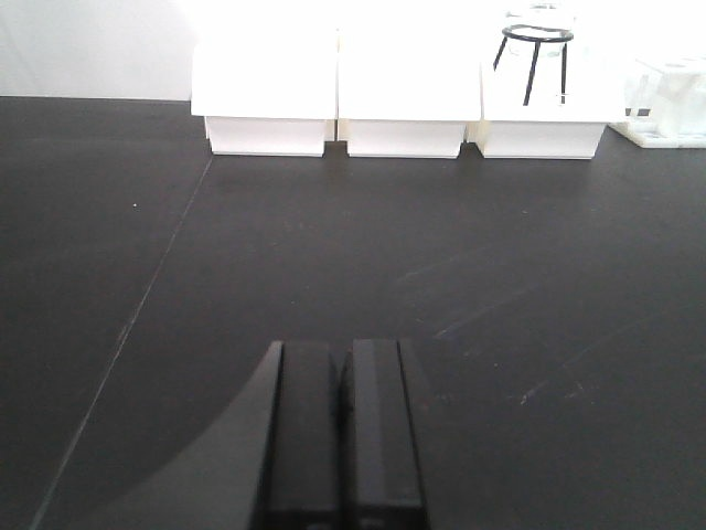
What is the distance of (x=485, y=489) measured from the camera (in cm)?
7.1

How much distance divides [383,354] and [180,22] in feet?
2.422

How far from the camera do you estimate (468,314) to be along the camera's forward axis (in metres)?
0.380

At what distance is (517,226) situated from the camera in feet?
1.612

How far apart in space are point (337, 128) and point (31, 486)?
1.614 feet

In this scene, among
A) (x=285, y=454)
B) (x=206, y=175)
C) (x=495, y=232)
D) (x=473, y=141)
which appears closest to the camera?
(x=285, y=454)

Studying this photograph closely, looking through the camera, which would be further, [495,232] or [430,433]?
[495,232]

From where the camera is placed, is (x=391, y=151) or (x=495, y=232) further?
(x=391, y=151)

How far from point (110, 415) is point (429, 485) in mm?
271

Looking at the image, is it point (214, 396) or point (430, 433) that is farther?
point (214, 396)

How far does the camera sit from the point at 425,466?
7.5 cm

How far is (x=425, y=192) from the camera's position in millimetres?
547

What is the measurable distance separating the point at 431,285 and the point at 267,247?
0.454 feet

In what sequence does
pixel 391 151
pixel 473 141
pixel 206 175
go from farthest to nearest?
pixel 473 141 → pixel 391 151 → pixel 206 175

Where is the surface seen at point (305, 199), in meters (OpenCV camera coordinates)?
(-0.033, -0.041, 0.528)

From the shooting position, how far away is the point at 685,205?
53.4 centimetres

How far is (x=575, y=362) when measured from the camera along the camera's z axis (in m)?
0.341

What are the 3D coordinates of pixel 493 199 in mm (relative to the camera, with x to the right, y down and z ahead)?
(153, -42, 538)

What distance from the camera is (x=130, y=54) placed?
755 millimetres

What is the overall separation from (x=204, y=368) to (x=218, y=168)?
30.4 cm

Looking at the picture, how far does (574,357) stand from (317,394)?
11.76 inches

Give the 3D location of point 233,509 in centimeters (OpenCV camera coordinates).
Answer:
(-1.2, 3.1, 6.4)

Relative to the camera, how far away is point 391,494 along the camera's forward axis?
0.231 ft
